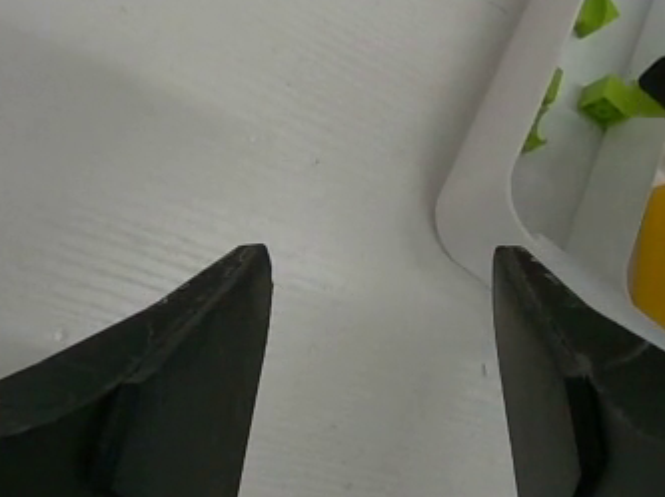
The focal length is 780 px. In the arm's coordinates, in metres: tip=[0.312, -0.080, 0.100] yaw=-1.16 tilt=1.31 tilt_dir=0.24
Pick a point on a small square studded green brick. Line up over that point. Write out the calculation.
Small square studded green brick: pixel (602, 10)
Where the gripper would land: (224, 335)
Error right in the picture ≈ 0.150 m
Error up in the picture ≈ 0.151 m
Picture right, in the arm's axes = (cos(yaw), sin(yaw)) = (cos(-1.16), sin(-1.16)) = (0.399, -0.917)
Picture up, in the arm's axes = (-sin(yaw), cos(yaw)) = (0.917, 0.399)
Move = error right · picture right + error up · picture up = 0.150 · (0.399, -0.917) + 0.151 · (0.917, 0.399) = (0.198, -0.077) m
New position = tip + move = (0.312, -0.080) + (0.198, -0.077) = (0.510, -0.157) m
Length of the move = √(0.198² + (-0.077)²) = 0.212 m
Lined up before the move (within 0.02 m)? 0.212 ≥ 0.02, so no
